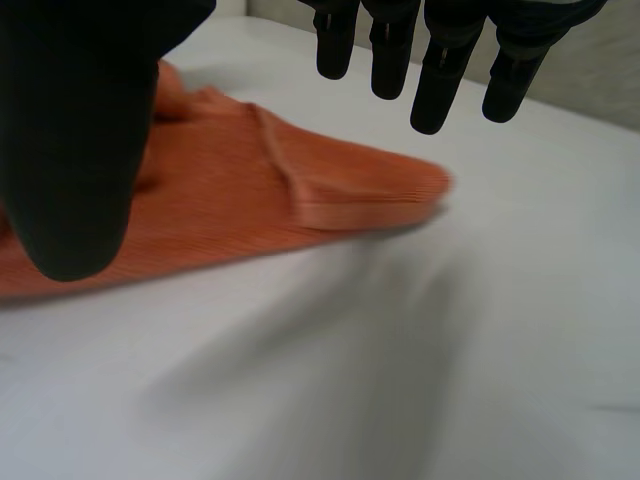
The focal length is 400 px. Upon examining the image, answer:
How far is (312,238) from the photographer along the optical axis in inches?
9.41

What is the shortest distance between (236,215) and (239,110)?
0.149m

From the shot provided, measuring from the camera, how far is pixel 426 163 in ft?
0.924

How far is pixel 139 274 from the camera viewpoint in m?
0.207

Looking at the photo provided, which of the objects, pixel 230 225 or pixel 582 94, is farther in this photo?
pixel 582 94

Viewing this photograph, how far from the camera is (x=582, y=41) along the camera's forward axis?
1.731 feet

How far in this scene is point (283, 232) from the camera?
0.234 meters

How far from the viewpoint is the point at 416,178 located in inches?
10.61

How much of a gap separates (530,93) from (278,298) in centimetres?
57.2

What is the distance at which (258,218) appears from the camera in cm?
23.7

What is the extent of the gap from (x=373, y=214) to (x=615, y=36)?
0.501 metres

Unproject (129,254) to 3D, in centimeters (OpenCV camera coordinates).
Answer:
(-9.7, 0.9, 20.4)

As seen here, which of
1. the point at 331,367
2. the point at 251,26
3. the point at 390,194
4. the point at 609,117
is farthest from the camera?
the point at 251,26

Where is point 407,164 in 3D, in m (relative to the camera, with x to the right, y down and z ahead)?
(0.065, -0.051, 0.280)

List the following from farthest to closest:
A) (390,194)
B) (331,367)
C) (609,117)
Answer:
(609,117), (390,194), (331,367)

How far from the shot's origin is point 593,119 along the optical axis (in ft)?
1.767

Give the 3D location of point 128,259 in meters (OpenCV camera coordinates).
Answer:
(-0.097, 0.012, 0.204)

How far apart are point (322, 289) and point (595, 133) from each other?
47.7 centimetres

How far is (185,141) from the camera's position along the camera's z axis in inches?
11.65

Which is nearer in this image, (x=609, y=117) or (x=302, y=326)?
(x=302, y=326)

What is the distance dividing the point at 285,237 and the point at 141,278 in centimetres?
8.2

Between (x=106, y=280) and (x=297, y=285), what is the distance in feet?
0.324

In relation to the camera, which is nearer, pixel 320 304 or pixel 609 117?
pixel 320 304
